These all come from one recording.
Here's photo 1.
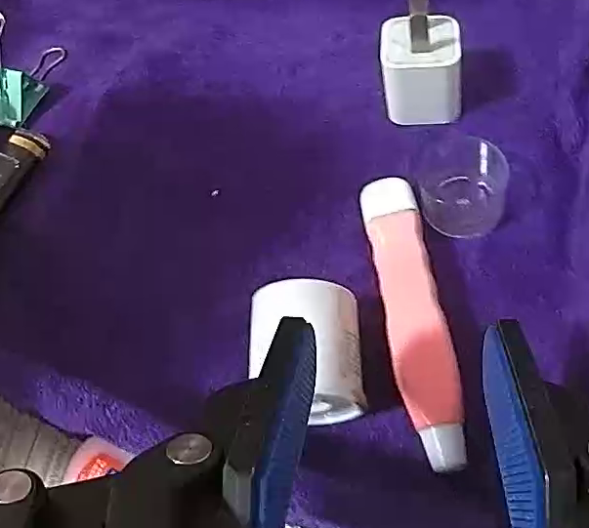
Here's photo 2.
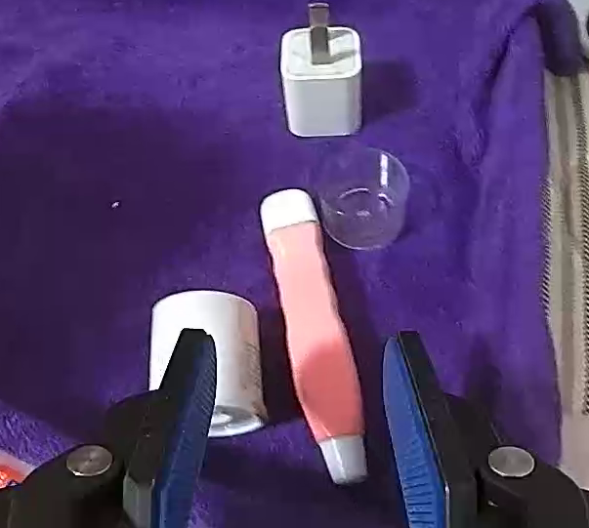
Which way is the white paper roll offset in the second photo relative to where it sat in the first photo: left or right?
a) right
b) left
b) left
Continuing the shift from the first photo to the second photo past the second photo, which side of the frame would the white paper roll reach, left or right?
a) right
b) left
b) left
